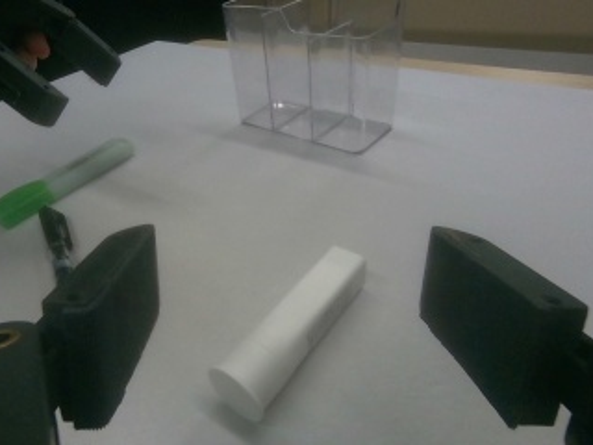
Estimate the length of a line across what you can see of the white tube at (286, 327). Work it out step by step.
True size ≈ 8.9 cm
Edges: (228, 403), (346, 250)
Apparent size = √((346 - 228)² + (403 - 250)²) = 193 px
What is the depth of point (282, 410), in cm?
16.3
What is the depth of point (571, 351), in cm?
6.7
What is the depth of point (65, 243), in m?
0.26
